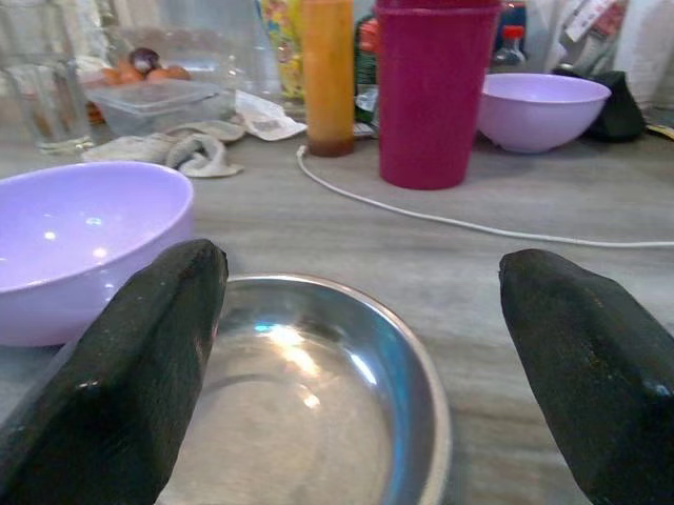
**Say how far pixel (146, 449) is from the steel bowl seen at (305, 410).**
It comes to 129mm.

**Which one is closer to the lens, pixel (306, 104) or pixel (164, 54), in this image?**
Pixel (306, 104).

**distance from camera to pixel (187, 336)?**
The camera is 75mm from pixel (187, 336).

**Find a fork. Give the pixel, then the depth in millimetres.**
This photo doesn't show any fork.

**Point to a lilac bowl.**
(74, 242)

